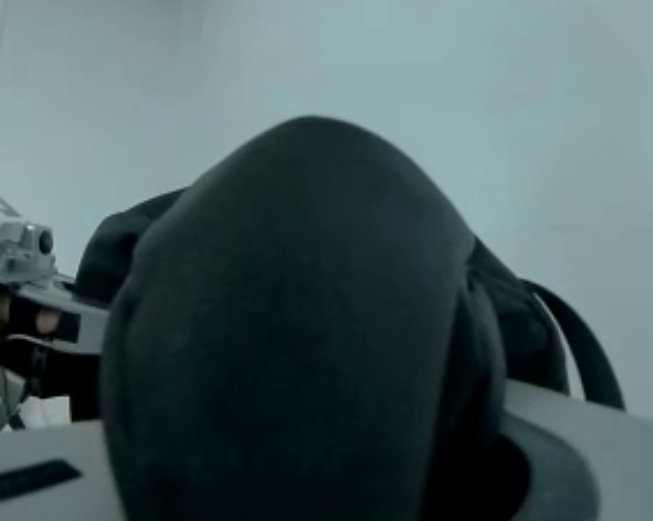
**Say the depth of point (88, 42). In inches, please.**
51.0 inches.

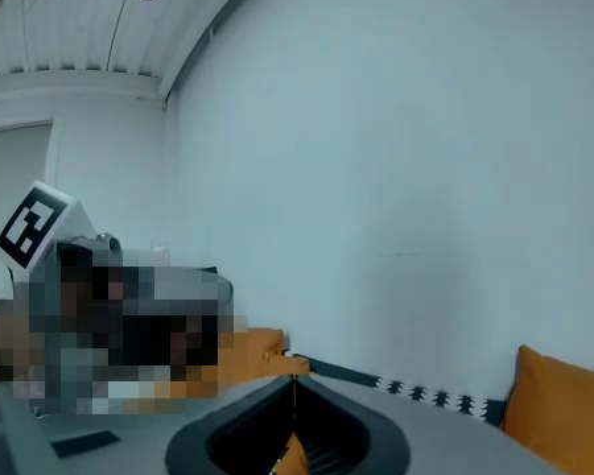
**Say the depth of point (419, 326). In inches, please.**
15.8 inches.

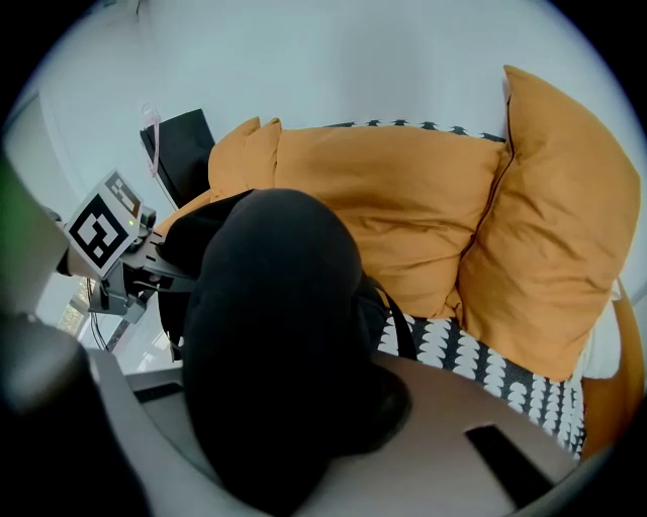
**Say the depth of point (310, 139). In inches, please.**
10.9 inches.

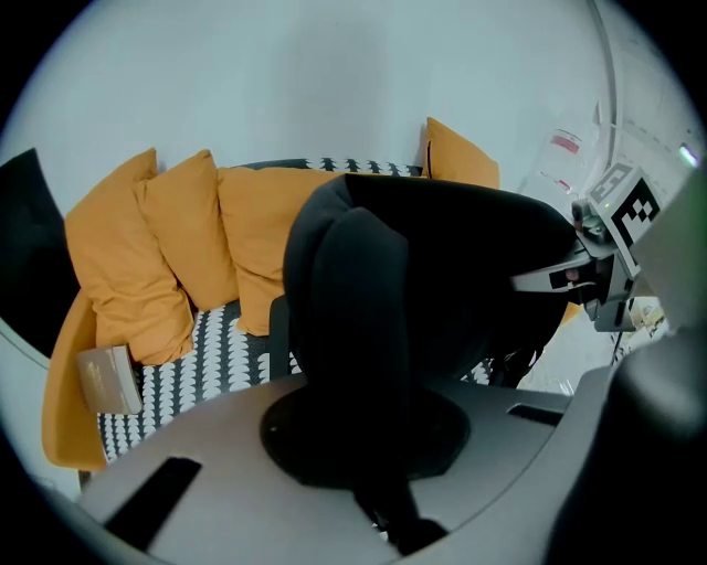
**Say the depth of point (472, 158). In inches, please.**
14.8 inches.

